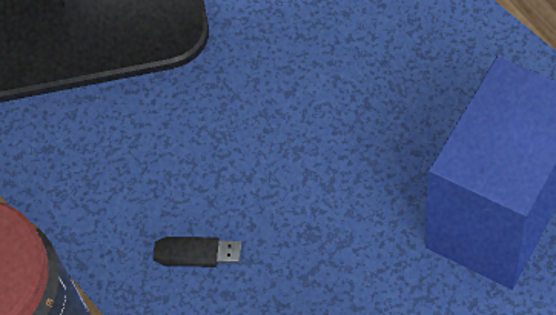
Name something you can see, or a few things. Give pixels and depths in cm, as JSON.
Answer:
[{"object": "box", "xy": [504, 171], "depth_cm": 58.9}]

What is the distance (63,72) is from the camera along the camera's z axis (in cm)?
73.5

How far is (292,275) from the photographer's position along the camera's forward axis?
0.669 meters

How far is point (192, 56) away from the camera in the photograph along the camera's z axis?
738 millimetres

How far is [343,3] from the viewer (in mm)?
756

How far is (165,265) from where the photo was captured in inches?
26.54
